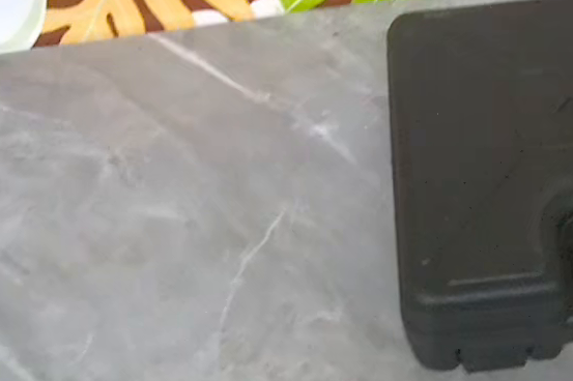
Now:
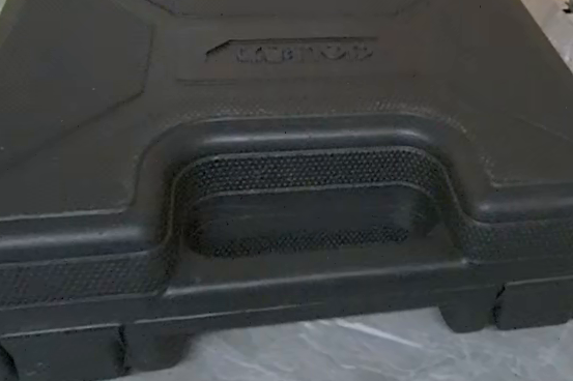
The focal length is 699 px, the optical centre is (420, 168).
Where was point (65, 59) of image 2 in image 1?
[458, 129]
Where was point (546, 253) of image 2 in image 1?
out of view
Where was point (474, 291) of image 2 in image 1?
out of view
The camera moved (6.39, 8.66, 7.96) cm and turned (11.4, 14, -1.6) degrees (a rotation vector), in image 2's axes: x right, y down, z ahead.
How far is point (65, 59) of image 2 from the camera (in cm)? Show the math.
Same point in image 1: (458, 129)
Lens distortion: small, but non-square pixels can throw off triangulation
Depth by eye: about 25.5 cm
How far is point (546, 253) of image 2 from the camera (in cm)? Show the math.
Same point in image 1: out of view, so can't triangulate
Depth by eye: about 23.8 cm
